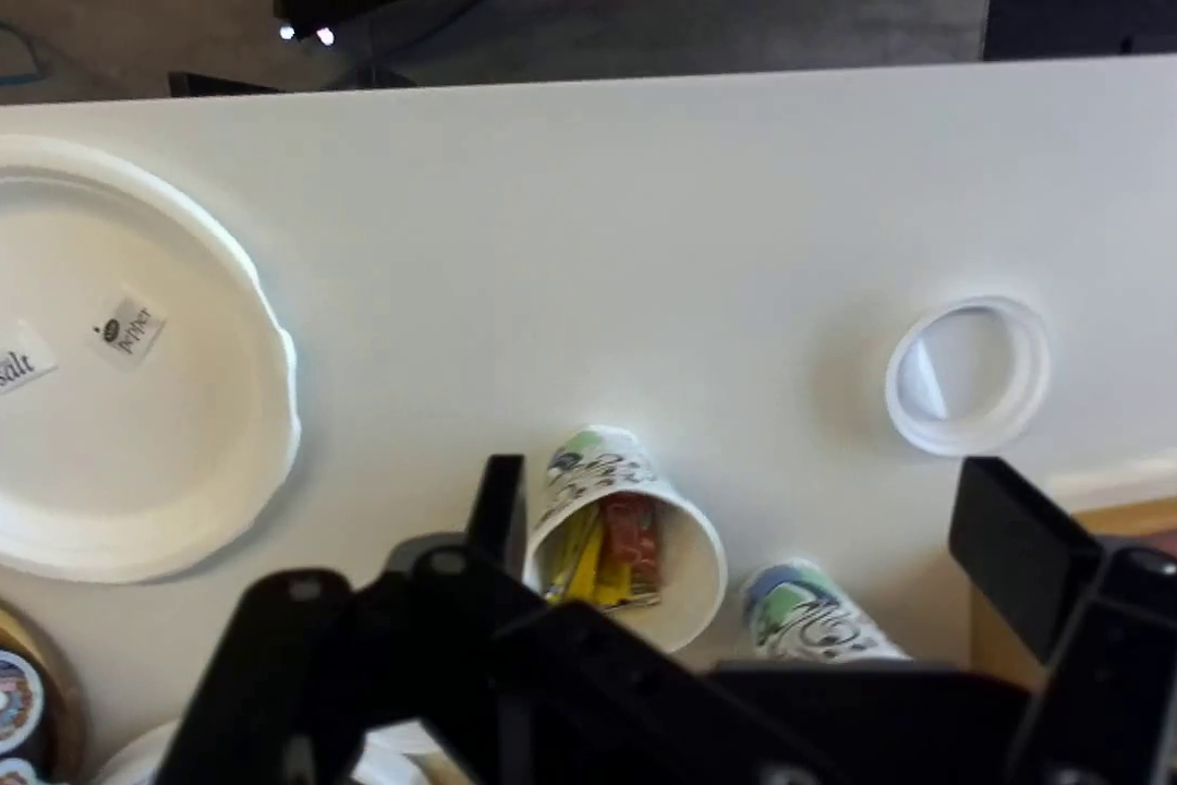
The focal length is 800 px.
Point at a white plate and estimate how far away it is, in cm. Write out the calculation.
Location: (259, 437)
Edges: (92, 149), (92, 582)
Size in the image = 582 - 149 = 433 px
Physical size ≈ 22.4 cm
Depth = focal length * physical size / size in the image = 800 * 22.4 / 433 = 41.4 cm
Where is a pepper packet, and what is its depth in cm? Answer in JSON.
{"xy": [131, 327], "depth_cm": 40.5}
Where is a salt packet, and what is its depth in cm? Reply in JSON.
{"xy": [8, 359], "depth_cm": 40.5}
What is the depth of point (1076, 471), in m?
0.474
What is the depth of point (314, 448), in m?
0.433
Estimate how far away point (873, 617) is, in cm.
49.5
